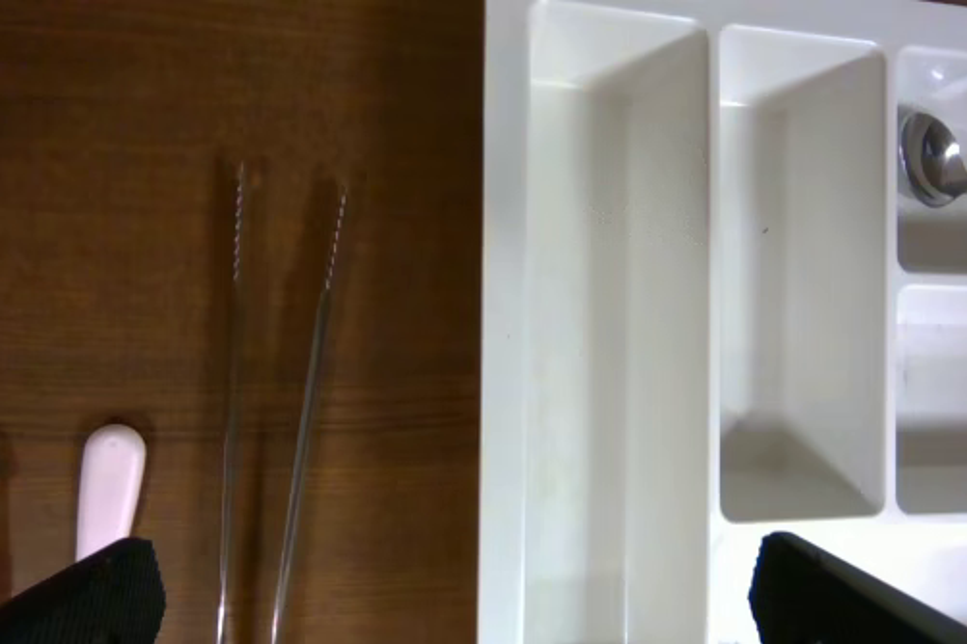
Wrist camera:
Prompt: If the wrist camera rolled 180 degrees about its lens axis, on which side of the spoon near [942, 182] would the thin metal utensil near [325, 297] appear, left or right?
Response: Right

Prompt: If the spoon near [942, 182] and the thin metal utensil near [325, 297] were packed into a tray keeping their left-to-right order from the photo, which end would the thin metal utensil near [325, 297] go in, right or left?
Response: Left

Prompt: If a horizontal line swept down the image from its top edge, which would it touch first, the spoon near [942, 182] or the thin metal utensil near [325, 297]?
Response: The spoon

